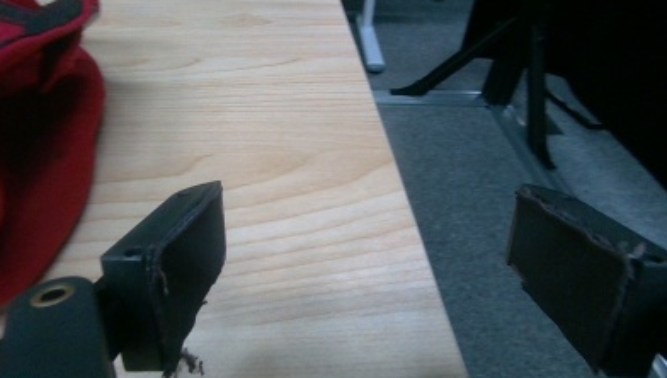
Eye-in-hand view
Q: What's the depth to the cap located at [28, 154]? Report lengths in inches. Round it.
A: The camera is 6in from the cap located at [28, 154].
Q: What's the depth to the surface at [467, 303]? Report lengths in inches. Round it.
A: The camera is 32in from the surface at [467, 303].
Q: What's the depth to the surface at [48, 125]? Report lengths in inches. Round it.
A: The camera is 7in from the surface at [48, 125].
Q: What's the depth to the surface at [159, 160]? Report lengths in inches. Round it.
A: The camera is 7in from the surface at [159, 160].
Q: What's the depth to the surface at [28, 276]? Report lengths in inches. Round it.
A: The camera is 5in from the surface at [28, 276].
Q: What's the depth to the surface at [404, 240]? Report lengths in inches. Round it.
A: The camera is 6in from the surface at [404, 240].
